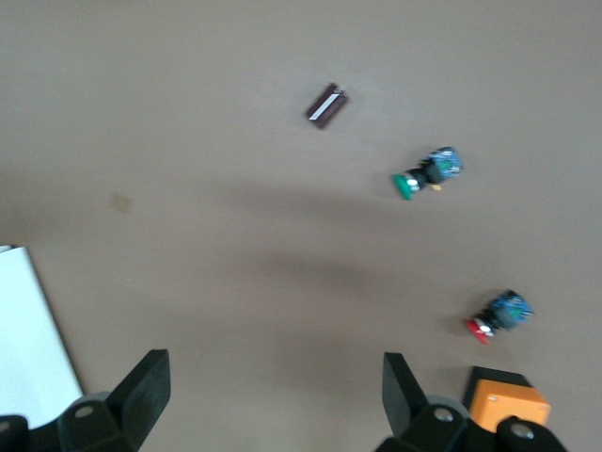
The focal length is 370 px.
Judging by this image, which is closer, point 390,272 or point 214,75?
point 214,75

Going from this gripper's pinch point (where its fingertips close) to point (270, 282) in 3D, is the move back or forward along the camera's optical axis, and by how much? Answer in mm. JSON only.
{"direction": "forward", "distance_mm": 364}

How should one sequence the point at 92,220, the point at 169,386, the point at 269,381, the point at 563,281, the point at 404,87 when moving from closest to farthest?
the point at 169,386 → the point at 404,87 → the point at 563,281 → the point at 92,220 → the point at 269,381

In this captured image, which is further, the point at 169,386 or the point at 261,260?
the point at 261,260

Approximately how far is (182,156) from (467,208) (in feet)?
1.28

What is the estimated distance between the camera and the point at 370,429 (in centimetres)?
56.9

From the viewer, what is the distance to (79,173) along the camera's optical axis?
51.6cm

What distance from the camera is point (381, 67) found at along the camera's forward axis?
0.45 meters

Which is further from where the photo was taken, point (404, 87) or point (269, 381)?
point (269, 381)

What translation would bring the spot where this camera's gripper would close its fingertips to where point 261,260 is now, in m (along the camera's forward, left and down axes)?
(0.358, 0.048, -0.013)

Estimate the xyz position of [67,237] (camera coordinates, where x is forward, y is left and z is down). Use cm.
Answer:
(54.1, 35.4, 1.5)

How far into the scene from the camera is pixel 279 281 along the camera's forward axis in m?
0.53

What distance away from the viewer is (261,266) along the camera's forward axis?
52.4 centimetres

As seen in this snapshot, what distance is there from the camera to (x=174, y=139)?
19.42 inches

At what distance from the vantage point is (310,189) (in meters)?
0.49

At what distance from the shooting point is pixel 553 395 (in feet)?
1.74

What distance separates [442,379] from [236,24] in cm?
56.8

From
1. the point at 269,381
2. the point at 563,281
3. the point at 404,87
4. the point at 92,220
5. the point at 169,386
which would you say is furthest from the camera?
the point at 269,381

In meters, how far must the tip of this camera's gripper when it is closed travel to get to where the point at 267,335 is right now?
0.40

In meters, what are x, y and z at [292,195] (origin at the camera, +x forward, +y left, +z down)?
(0.497, 0.015, -0.044)

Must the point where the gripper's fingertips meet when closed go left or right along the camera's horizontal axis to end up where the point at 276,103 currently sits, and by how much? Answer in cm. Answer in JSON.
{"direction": "left", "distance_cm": 2.5}

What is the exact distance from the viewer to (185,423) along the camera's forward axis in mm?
597

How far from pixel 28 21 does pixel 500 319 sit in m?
0.74

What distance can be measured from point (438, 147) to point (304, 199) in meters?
0.19

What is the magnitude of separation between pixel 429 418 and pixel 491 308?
45.6cm

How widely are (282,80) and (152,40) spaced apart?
0.579ft

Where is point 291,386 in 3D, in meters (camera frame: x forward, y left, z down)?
(0.564, 0.019, 0.247)
